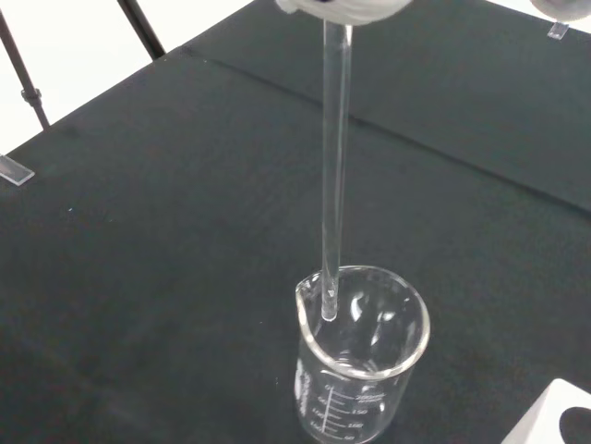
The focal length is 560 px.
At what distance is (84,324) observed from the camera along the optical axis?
1.328 feet

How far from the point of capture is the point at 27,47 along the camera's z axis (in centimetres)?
118.1

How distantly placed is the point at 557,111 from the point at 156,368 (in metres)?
0.485

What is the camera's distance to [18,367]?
0.380 metres

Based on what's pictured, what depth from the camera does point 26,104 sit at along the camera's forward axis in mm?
1243

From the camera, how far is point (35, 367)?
0.380 meters

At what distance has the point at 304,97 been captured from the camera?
60.6 cm

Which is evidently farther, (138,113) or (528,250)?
(138,113)

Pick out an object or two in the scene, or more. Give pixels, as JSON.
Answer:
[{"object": "small clear beaker", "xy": [362, 355]}, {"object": "clear glass rod", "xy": [334, 166]}]

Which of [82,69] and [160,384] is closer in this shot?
[160,384]

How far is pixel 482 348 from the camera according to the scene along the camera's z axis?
40.5 centimetres

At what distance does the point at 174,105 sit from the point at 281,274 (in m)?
0.245

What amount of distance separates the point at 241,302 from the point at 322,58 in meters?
0.355

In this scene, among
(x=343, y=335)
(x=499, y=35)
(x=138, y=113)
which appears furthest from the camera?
(x=499, y=35)

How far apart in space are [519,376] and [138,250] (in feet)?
0.979

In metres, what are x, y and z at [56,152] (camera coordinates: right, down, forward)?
(-0.224, -0.066, 0.529)

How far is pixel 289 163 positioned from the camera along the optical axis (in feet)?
1.746

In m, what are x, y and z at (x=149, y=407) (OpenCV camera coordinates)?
(-0.096, 0.118, 0.365)
